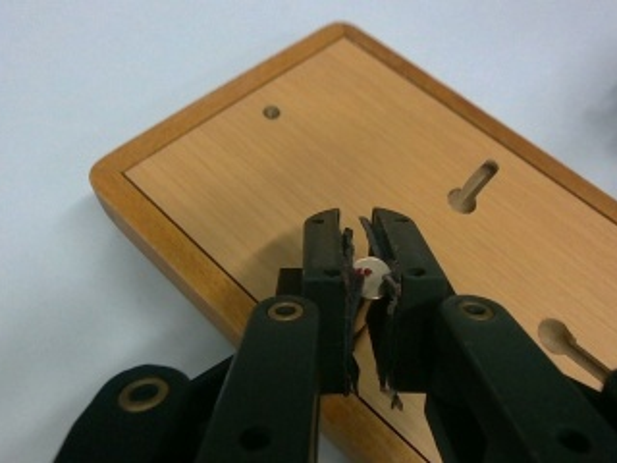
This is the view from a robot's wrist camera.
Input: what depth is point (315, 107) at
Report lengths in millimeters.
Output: about 157 mm
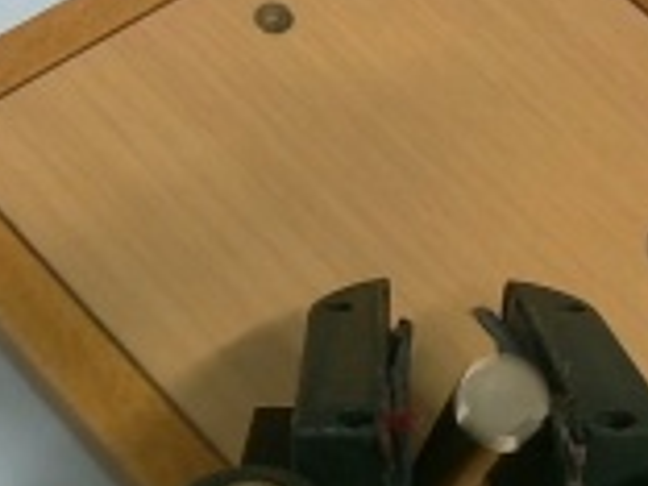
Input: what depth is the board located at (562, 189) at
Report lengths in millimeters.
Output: about 129 mm
